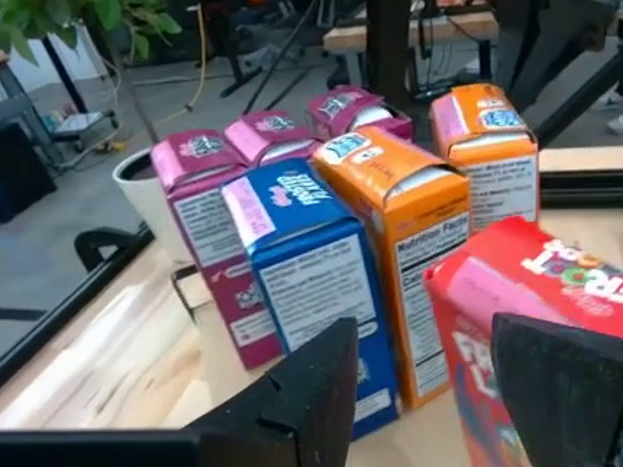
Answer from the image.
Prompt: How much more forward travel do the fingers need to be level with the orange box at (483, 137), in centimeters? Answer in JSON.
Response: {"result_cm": 11.5}

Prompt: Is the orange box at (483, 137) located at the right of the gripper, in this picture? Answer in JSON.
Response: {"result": true}

